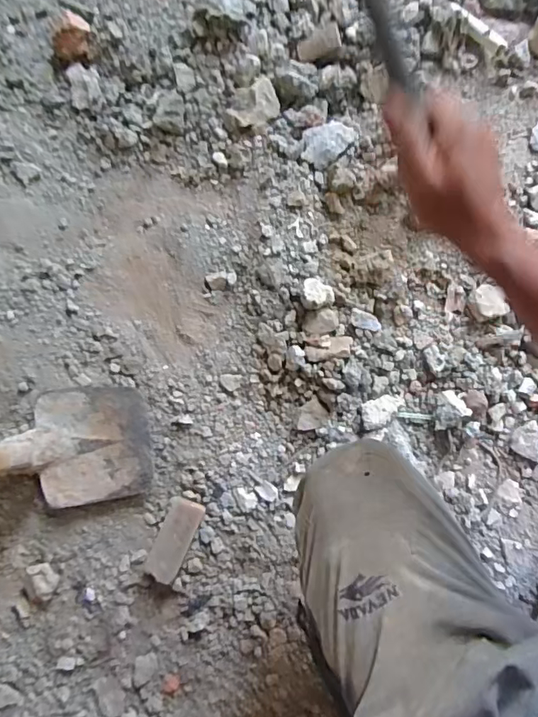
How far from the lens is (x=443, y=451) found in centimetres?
69.9

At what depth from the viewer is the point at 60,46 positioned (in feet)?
2.54

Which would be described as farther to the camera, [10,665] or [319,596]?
[10,665]

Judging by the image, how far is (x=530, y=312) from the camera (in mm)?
337

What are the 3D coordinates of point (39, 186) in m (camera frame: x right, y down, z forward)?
(-0.338, -0.259, 0.793)

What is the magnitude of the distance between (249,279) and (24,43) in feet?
1.66

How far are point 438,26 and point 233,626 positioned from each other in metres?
0.91

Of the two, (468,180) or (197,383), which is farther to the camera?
(197,383)

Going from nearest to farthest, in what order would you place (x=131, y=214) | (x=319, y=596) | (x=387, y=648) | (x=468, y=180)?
(x=468, y=180), (x=387, y=648), (x=319, y=596), (x=131, y=214)

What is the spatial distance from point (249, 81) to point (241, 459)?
552 millimetres

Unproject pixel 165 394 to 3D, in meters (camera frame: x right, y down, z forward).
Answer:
(-0.147, 0.056, 0.753)

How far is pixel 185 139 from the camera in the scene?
0.75 metres

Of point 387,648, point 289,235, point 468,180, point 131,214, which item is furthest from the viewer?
point 131,214

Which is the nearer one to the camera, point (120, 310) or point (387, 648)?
point (387, 648)

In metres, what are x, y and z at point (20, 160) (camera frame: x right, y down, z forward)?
(-0.364, -0.297, 0.792)

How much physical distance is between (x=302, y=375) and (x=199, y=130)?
1.294 ft

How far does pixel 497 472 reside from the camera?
683 mm

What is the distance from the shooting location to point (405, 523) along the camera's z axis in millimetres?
433

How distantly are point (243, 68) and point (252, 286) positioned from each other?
0.31 metres

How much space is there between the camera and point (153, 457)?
75.7 centimetres

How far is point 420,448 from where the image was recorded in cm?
70.5

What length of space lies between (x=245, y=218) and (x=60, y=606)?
647 mm

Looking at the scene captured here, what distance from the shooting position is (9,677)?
0.79 m
